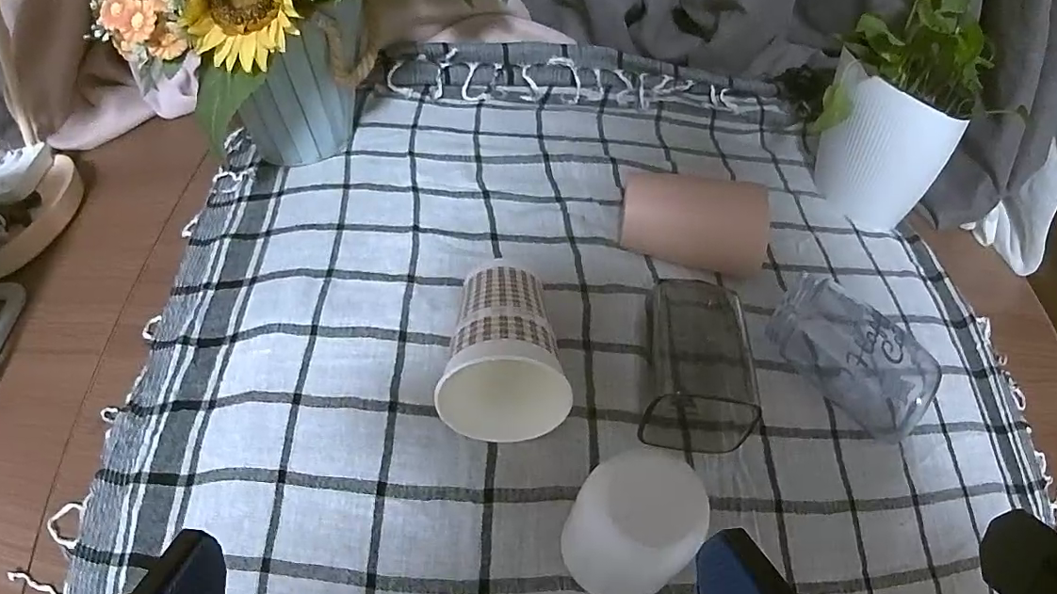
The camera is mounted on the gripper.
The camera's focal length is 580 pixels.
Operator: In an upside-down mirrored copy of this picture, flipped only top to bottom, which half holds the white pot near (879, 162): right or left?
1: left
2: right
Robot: 2
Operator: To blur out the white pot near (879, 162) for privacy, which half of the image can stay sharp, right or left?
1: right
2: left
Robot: 2
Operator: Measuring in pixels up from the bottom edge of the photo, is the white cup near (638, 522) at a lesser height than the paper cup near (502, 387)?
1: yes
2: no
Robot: 1
